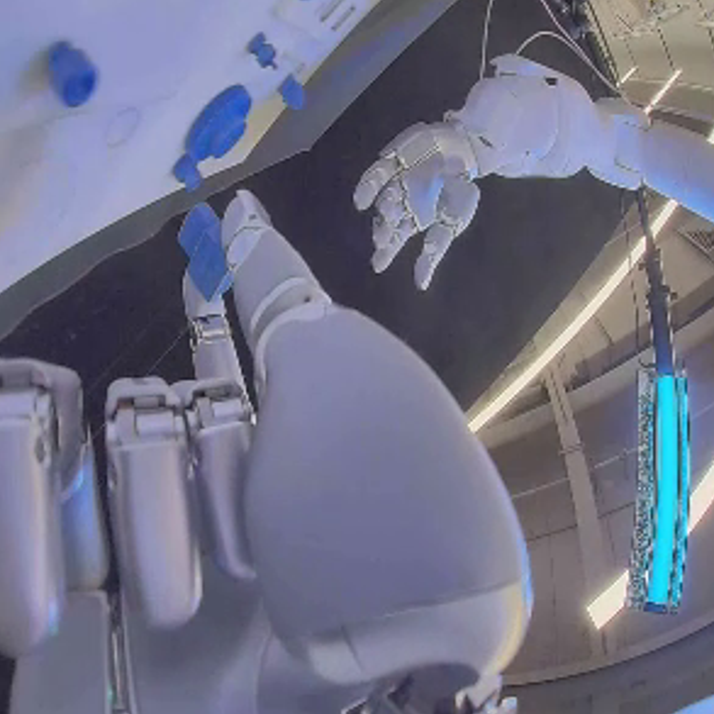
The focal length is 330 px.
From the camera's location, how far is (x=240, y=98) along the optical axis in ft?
0.66

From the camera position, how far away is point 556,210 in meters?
1.24

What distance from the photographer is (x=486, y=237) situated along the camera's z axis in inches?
48.58

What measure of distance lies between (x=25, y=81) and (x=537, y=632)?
3.29m

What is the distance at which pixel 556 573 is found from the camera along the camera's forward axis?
92.24 inches

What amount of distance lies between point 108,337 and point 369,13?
764 millimetres

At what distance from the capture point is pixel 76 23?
52 mm

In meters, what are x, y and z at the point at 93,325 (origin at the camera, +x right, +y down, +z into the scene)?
(-0.622, -0.058, 0.617)

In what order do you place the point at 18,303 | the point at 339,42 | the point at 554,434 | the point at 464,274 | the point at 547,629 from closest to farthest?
the point at 18,303
the point at 339,42
the point at 464,274
the point at 547,629
the point at 554,434

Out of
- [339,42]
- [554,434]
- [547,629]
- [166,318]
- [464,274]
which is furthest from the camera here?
[554,434]

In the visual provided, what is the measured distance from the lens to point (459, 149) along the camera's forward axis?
0.994ft

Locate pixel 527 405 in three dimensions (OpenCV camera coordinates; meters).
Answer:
(1.702, 0.387, 3.092)

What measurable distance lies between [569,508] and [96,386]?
3211 mm

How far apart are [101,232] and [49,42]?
0.603ft

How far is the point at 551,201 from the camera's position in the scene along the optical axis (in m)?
1.21

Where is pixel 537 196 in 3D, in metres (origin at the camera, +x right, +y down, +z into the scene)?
(0.750, -0.503, 1.197)

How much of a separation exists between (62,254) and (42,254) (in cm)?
2.7

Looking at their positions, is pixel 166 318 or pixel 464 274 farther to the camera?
pixel 464 274

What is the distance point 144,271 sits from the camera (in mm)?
772

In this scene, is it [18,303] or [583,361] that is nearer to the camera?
[18,303]

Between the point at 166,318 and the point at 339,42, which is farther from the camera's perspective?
the point at 166,318

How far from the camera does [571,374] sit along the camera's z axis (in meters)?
3.07

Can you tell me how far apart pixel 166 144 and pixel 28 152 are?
121mm
